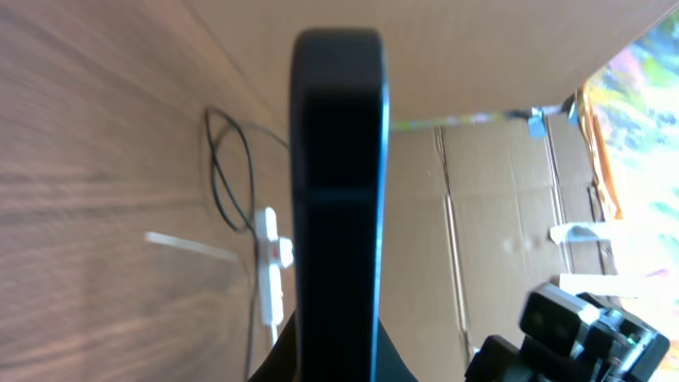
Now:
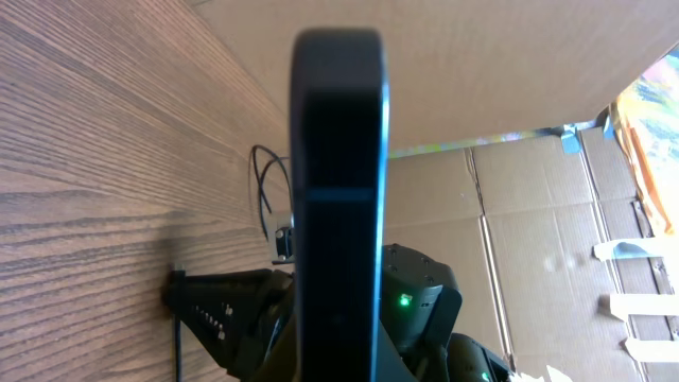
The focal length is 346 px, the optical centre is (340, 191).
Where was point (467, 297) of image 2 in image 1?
[428, 274]
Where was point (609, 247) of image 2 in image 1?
[564, 230]
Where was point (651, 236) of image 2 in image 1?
[603, 220]
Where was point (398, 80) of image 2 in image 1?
hidden
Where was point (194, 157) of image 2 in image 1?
[130, 115]
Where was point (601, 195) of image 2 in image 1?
[560, 180]
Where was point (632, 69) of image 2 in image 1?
[601, 55]
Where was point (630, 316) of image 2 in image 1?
[577, 295]
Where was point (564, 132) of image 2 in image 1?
[532, 115]
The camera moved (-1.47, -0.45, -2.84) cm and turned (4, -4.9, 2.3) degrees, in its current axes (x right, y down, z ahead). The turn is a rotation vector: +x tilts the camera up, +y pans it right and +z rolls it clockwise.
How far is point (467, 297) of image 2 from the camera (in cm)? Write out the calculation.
In image 1: (428, 274)
Lens distortion: small
Without the rotation = (428, 274) rotated by (-4, 4.9, -2.3) degrees = (466, 298)
Shift in x = 466 - 467 = -1 px, too small to triangulate
Depth by eye ≈ 97.0 cm
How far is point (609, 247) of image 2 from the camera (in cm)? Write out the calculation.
In image 1: (564, 230)
Lens distortion: small
Without the rotation = (564, 230) rotated by (-4, 4.9, -2.3) degrees = (613, 248)
Shift in x = 613 - 609 = 4 px, too small to triangulate
Depth by eye ≈ 92.0 cm
